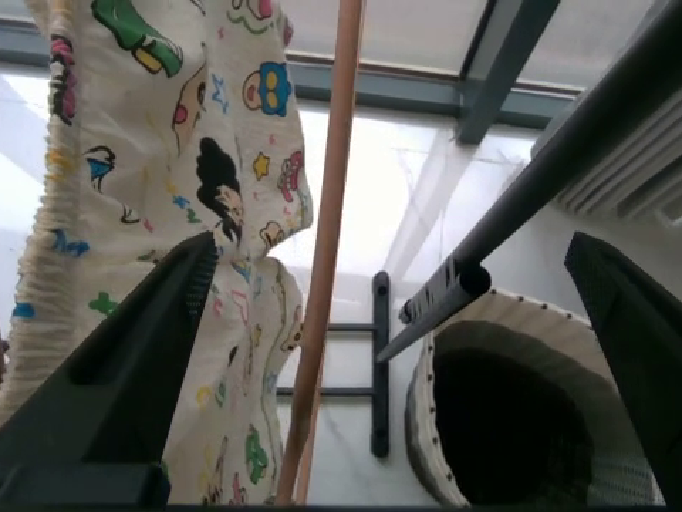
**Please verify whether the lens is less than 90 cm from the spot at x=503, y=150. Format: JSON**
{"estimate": false}

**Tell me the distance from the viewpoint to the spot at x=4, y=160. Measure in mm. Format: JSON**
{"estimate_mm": 1046}

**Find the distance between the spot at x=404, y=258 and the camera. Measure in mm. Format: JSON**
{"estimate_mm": 1028}

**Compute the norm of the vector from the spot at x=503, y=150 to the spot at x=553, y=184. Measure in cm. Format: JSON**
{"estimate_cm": 100.6}

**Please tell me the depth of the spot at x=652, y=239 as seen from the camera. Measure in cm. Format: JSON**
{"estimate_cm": 111.8}

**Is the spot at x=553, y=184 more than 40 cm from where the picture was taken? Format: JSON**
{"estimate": false}

